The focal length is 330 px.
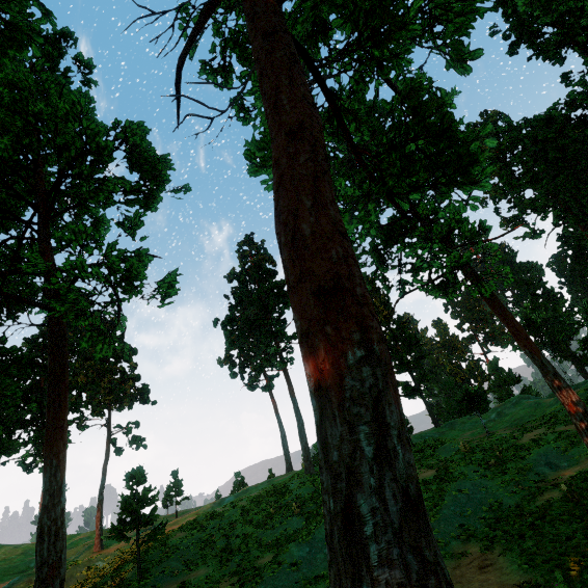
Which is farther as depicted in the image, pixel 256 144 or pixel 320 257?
pixel 256 144

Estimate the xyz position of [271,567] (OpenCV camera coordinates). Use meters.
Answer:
(-1.09, 13.66, 16.47)

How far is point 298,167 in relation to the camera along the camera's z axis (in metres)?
2.27

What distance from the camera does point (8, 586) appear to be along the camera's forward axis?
29031mm

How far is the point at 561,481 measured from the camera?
52.5 ft

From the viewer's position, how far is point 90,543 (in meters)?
34.6

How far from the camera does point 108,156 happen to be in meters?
10.5

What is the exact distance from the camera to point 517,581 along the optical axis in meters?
10.8

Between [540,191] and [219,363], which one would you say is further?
[219,363]

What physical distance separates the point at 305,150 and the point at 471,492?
21.6m

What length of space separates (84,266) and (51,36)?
1444 cm

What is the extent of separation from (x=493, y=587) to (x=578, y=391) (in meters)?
27.6

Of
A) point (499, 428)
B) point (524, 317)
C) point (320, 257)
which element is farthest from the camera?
point (524, 317)

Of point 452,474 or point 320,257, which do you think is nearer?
point 320,257

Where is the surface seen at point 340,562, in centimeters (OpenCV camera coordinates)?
(18, 105, 129)

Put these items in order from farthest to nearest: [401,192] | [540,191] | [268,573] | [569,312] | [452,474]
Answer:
[569,312]
[540,191]
[452,474]
[268,573]
[401,192]

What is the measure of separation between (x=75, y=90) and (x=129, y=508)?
22.9m

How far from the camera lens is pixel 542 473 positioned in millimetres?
17758

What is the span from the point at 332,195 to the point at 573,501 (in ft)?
61.4

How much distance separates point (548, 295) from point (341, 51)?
2793 inches

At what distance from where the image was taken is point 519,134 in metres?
40.7

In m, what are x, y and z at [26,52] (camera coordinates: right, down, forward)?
(-7.60, -6.87, 9.66)

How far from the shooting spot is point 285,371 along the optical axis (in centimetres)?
3653
